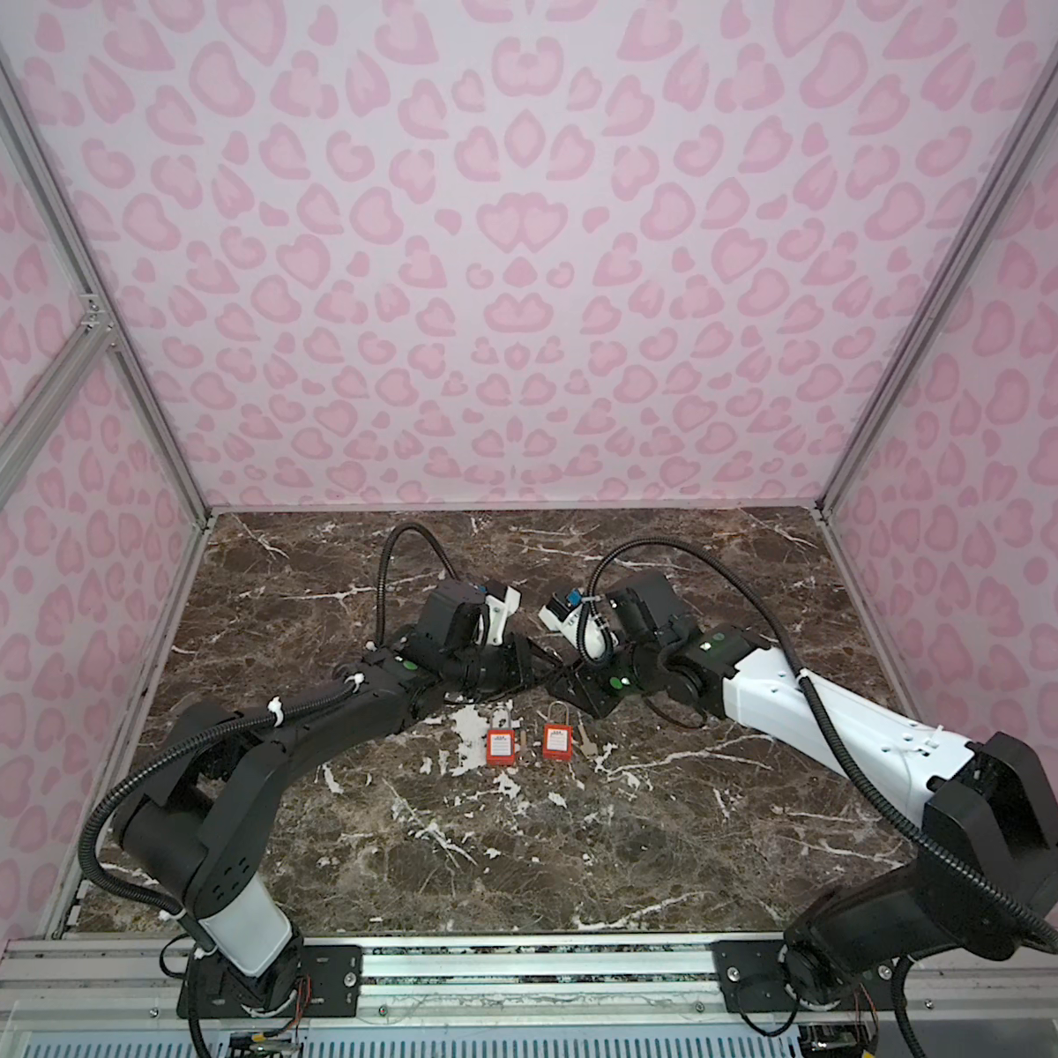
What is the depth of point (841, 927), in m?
0.608
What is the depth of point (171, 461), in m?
1.143
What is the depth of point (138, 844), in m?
0.470
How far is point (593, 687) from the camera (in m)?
0.742
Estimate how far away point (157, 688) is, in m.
1.006
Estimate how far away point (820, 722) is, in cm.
50.5
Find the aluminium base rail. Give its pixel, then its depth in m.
(553, 985), 0.759 m
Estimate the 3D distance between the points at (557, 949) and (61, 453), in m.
0.901
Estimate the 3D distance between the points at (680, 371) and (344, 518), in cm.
63.9
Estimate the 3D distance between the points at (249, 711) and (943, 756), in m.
0.511
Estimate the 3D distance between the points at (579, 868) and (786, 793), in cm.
30.2
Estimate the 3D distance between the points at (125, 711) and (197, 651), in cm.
14.1
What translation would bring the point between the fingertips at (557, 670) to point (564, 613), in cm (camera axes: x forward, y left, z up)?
-10.2, 0.4, 8.2
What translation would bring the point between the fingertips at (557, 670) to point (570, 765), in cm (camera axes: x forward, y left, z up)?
6.2, -2.5, -14.2
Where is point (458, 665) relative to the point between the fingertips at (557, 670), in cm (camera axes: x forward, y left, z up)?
-11.2, 12.5, 2.4
